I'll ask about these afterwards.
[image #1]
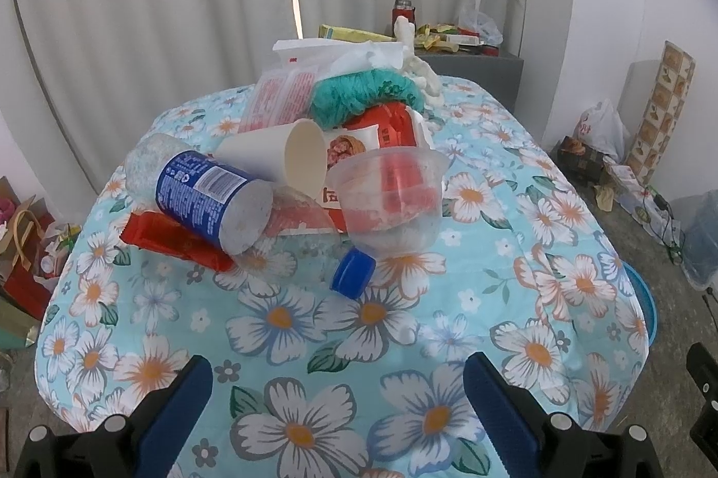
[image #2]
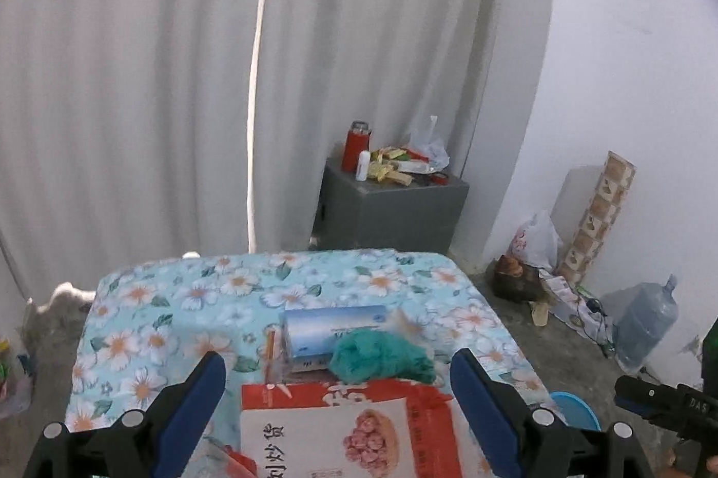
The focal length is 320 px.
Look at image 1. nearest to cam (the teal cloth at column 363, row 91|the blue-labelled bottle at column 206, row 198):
The blue-labelled bottle.
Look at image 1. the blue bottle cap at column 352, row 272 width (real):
0.9in.
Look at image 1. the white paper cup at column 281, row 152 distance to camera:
8.5in.
